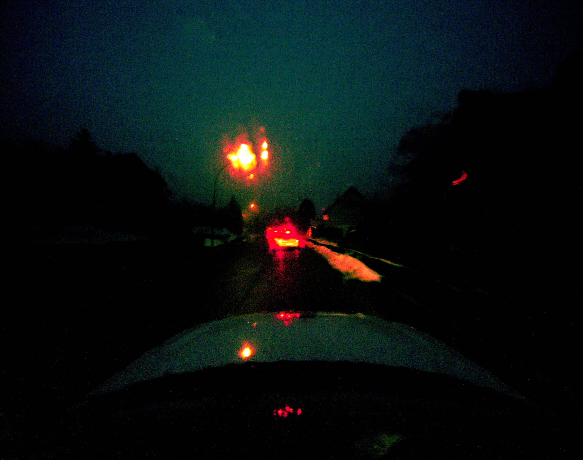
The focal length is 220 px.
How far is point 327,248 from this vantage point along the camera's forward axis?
46.0 ft

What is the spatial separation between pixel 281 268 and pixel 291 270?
2.70 ft

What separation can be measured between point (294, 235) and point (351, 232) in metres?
4.15

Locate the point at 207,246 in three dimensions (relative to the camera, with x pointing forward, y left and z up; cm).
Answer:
(1793, 728, -145)

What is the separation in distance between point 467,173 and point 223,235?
25736 mm

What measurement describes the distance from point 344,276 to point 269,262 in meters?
4.10

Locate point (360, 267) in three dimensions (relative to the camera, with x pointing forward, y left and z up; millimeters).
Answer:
(7097, -2122, -1257)

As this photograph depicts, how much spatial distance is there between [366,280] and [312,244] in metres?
12.9

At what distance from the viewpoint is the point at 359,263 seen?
743 centimetres

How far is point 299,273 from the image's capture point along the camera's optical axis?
736cm

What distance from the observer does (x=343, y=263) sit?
854cm

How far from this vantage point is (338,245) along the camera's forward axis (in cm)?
1814

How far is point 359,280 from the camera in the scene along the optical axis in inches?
260

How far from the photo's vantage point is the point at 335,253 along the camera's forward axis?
11.4 metres

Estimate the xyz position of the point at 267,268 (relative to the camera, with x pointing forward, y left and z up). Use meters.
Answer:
(8.55, 1.09, -1.56)

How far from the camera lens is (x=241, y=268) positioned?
28.1ft

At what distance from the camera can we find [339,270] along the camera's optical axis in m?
8.02
